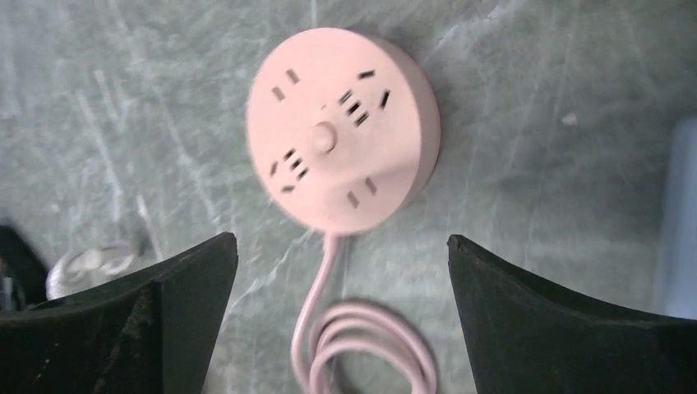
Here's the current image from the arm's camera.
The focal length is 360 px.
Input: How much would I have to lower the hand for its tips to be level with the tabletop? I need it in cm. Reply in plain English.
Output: The drop is 5.8 cm.
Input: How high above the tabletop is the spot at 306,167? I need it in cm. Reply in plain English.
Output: It's 2.9 cm up.
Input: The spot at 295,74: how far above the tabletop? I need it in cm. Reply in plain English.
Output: Its height is 2.9 cm.
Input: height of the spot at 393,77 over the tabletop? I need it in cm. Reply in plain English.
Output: It's 2.8 cm up.
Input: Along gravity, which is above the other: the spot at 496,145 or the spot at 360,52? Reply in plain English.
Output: It's the spot at 360,52.
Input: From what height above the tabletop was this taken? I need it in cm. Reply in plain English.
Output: It's 17.6 cm up.
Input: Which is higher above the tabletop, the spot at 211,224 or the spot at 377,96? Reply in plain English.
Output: It's the spot at 377,96.
